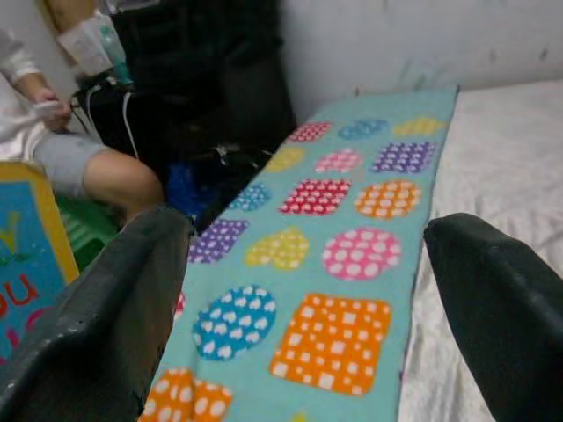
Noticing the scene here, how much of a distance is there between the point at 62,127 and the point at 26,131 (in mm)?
80

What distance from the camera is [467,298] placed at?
8.3cm

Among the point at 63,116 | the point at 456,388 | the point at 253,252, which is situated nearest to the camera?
the point at 456,388

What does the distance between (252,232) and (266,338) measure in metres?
0.271

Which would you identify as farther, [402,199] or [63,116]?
[63,116]

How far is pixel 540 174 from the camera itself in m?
0.649

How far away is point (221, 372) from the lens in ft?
1.572

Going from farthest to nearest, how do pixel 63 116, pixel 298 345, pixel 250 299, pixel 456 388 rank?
1. pixel 63 116
2. pixel 250 299
3. pixel 298 345
4. pixel 456 388

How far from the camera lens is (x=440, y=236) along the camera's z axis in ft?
0.311

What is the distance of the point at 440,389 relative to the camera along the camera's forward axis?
38.9 centimetres

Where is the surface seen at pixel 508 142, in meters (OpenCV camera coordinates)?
(0.487, -0.143, 0.766)

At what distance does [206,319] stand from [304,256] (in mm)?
194

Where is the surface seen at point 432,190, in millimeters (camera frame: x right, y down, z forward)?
(293, -37, 694)

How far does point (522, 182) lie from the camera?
0.644 metres

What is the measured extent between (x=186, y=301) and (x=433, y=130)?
2.302 ft

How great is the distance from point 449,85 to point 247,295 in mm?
934

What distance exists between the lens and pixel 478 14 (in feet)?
3.213

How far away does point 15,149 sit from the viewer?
0.911 metres

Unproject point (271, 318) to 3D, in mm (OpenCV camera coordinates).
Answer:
(-13, 161, 533)

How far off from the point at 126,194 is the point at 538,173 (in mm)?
891

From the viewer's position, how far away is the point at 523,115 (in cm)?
84.5

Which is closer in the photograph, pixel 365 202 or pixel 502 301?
pixel 502 301

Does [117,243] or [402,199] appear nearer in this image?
[117,243]
